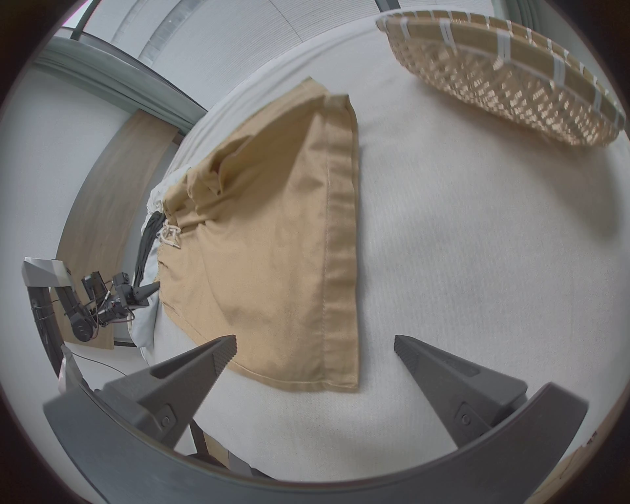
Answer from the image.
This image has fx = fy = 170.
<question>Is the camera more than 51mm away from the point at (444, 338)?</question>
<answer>yes</answer>
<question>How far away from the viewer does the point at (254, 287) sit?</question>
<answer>14.4cm</answer>
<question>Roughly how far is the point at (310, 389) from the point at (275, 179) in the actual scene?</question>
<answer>19.3cm</answer>
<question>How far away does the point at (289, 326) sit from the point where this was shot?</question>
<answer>11.1cm</answer>
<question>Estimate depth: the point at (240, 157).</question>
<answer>15.9cm</answer>
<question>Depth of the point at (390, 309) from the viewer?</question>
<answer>9.4cm</answer>
